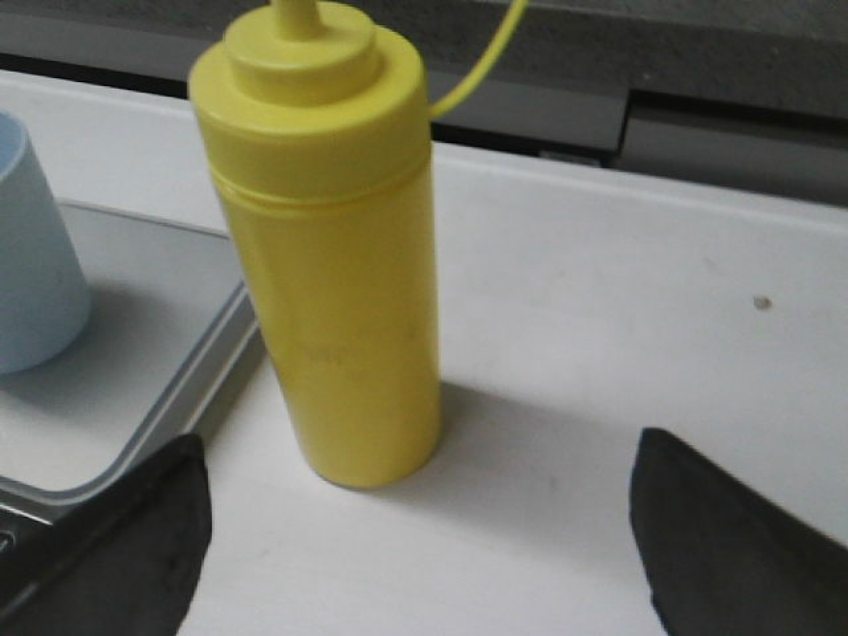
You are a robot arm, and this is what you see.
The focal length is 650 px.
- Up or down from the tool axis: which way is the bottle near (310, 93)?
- Up.
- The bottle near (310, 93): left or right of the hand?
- Left.
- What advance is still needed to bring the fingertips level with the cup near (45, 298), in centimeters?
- About 13.4 centimeters.
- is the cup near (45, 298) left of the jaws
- Yes.
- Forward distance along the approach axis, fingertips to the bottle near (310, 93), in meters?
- About 0.060 meters.
